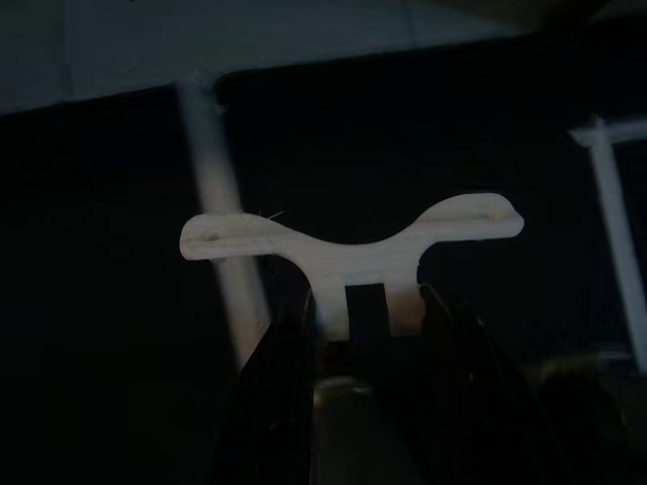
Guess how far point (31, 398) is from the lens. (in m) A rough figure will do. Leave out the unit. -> 0.56
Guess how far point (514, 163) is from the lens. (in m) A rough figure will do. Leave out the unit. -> 0.70
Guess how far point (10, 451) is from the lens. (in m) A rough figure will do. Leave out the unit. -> 0.55
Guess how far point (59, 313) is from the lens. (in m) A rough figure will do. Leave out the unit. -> 0.58
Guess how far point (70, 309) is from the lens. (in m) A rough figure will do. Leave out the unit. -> 0.58
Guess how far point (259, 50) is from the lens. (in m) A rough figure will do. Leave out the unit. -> 0.68
